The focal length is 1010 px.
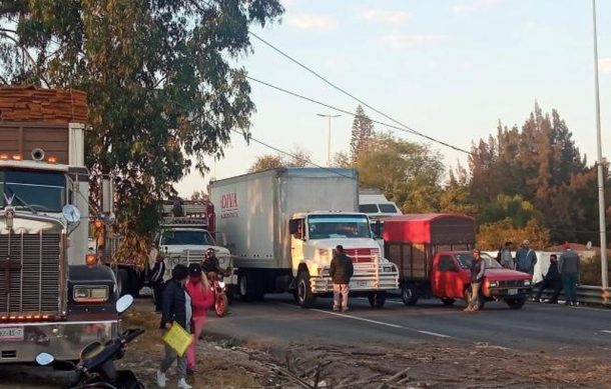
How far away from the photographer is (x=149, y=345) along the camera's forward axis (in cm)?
1647

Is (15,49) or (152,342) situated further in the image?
(15,49)

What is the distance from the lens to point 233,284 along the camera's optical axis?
2992 centimetres

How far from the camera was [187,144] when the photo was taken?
77.7ft

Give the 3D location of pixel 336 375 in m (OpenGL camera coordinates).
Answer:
(0.41, -2.42, -13.42)

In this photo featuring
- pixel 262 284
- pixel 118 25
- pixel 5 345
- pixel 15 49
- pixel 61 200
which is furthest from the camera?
pixel 262 284

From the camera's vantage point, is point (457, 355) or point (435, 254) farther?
point (435, 254)

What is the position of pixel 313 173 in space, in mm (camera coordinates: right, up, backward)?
(217, 609, -29156)

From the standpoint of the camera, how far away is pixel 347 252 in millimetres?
26828

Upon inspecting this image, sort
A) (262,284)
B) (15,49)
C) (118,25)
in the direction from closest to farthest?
(118,25) < (15,49) < (262,284)

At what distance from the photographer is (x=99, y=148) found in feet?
73.5

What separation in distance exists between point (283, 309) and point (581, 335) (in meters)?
9.96

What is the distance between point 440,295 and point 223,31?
9.60 metres

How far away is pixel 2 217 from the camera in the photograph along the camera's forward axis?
37.7ft

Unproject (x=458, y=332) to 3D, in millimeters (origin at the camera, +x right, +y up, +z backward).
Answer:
(2990, -2706, -19719)

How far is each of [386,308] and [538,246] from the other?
3900cm

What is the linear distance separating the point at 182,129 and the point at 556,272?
41.4 ft

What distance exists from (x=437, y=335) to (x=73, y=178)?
27.5 ft

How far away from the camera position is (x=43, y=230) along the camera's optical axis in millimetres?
11609

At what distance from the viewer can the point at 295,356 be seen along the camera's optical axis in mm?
15594

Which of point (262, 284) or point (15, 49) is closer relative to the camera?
point (15, 49)

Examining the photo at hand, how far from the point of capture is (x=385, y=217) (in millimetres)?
33406

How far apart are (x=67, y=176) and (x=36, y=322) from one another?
267 centimetres
